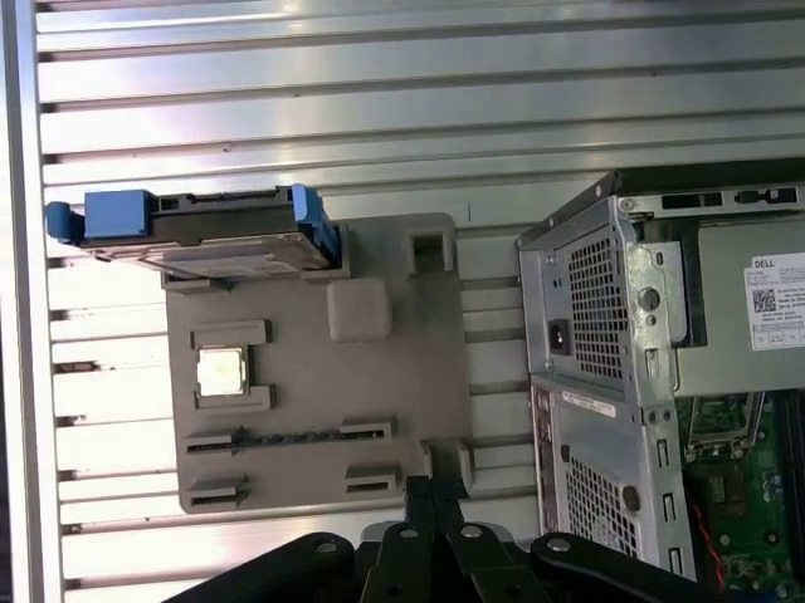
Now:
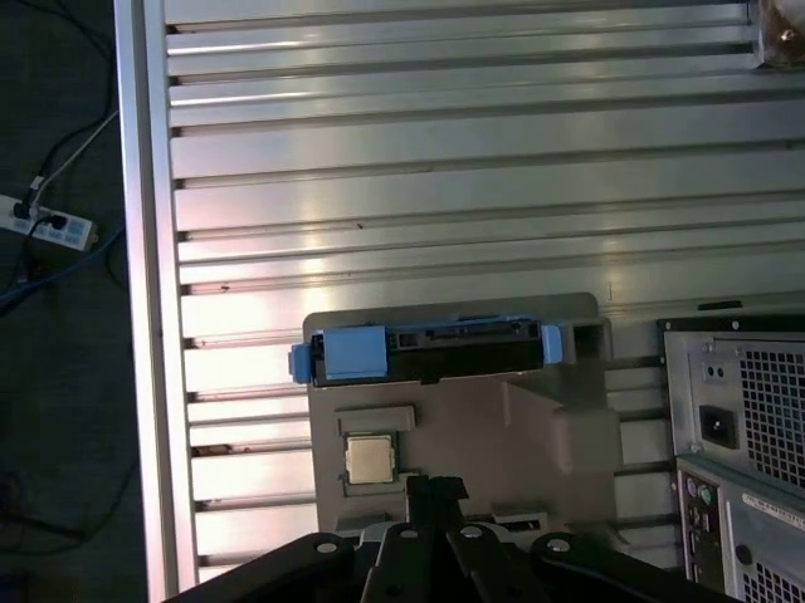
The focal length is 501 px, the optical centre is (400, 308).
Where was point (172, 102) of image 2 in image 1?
[40, 27]
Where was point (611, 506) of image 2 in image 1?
[467, 424]
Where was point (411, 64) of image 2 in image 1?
out of view
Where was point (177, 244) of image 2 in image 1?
[43, 166]
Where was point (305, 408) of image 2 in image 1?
[164, 327]
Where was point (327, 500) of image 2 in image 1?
[182, 414]
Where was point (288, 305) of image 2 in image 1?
hidden
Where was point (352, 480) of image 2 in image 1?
[204, 392]
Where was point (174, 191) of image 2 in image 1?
[40, 115]
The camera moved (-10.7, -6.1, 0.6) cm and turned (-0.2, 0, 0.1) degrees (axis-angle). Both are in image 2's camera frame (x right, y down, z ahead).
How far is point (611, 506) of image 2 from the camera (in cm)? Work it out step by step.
Same point in image 1: (467, 424)
Lens distortion: small
Without the rotation = (467, 424) rotated by (0.2, 0, -0.1) degrees = (467, 422)
Disparity in x = 467 - 611 = -144 px
Pixels from centre = 467 - 400 = 67 px
Depth = (focal length * move right - pixels from centre * move ahead) / disparity = (501 * (-10.7) - 67 * 0.6) / (-144) = (-5360.7 - 40.2) / (-144) = -5400.9 / (-144) = 37.5 cm
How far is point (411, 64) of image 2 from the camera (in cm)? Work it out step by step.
Same point in image 1: out of view, so can't triangulate
Estimated depth ~ 38.0 cm
